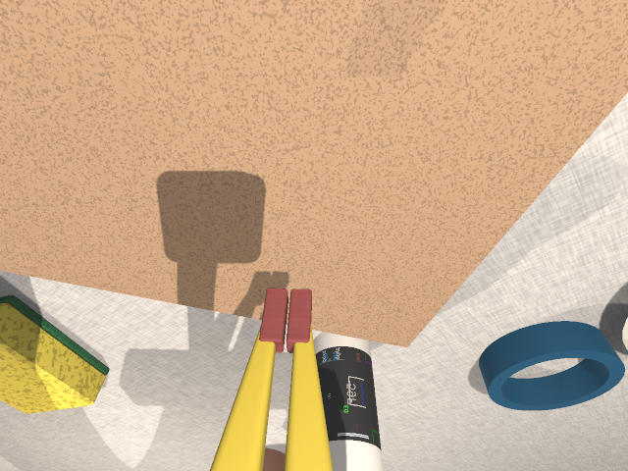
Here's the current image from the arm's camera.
Camera-to-spot at (269, 273) range (inches)? Number only.
6.7
How far away does the bottle near (348, 401) sit from the point where this was shot (inches)? Number only.
9.5
What's the camera depth reading for the spot at (508, 348) (inches)? Number only.
10.9
